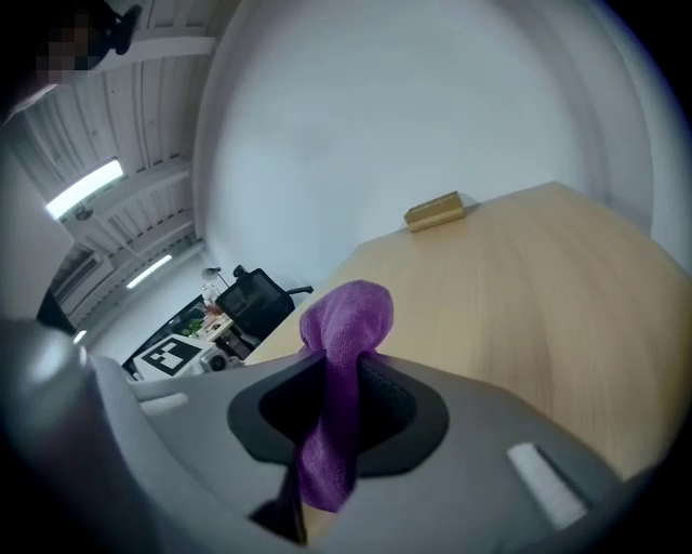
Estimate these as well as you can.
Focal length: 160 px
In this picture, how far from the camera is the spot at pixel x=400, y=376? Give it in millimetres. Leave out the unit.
69

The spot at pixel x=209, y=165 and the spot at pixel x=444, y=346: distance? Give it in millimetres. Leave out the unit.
2417

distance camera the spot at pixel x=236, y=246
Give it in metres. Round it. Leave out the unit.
2.06

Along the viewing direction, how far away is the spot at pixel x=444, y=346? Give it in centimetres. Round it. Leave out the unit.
20

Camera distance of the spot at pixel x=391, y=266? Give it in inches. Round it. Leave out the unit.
20

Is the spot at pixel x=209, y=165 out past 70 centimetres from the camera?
Yes

